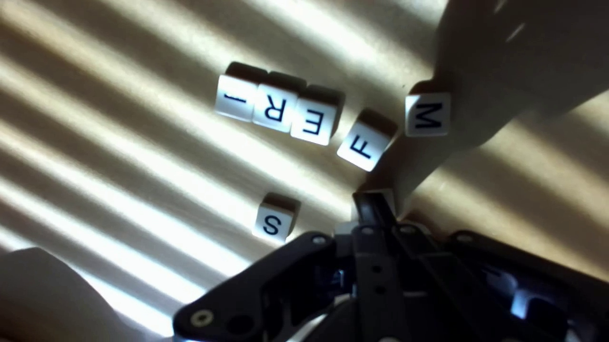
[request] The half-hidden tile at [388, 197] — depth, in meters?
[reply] The camera is separated from the half-hidden tile at [388, 197] by 0.170 m.
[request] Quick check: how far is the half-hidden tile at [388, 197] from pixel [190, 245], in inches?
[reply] The straight-line distance between the half-hidden tile at [388, 197] and pixel [190, 245] is 4.5 in.
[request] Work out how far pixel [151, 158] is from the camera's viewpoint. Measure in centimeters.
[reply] Pixel [151, 158] appears at a camera distance of 18.3 cm.
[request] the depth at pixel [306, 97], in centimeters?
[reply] Pixel [306, 97] is at a depth of 15.7 cm.
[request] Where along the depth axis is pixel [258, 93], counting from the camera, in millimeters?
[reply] The camera is separated from pixel [258, 93] by 158 mm.
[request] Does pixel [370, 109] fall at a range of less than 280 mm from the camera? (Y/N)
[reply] Y
